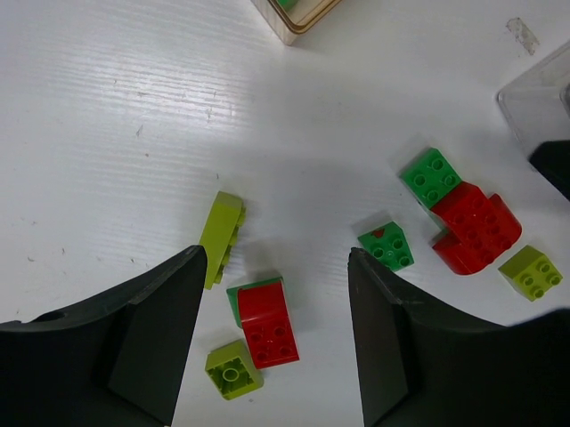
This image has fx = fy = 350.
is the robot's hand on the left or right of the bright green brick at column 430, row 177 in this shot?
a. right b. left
b

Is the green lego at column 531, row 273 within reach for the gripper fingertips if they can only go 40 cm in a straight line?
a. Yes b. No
a

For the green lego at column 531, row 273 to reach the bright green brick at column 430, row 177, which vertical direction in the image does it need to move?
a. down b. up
b

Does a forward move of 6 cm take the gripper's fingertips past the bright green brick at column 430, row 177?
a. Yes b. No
b

